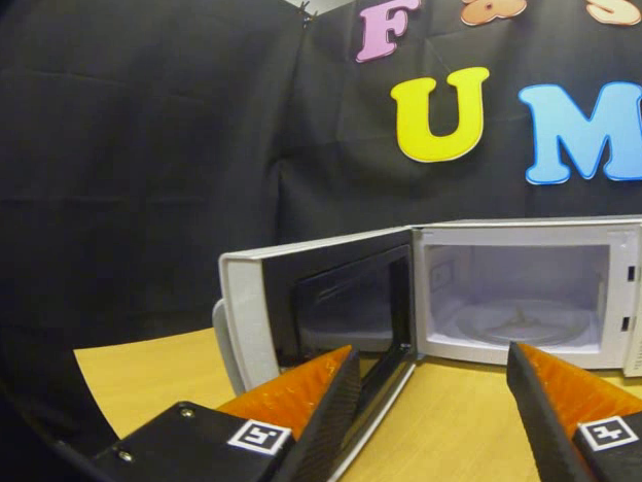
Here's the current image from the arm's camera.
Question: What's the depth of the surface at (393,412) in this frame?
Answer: about 352 millimetres

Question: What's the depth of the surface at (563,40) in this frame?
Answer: about 578 millimetres

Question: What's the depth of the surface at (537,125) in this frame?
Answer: about 651 millimetres

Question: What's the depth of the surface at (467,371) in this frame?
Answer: about 413 millimetres

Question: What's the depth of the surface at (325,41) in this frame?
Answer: about 1122 millimetres

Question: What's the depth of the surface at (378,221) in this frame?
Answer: about 964 millimetres

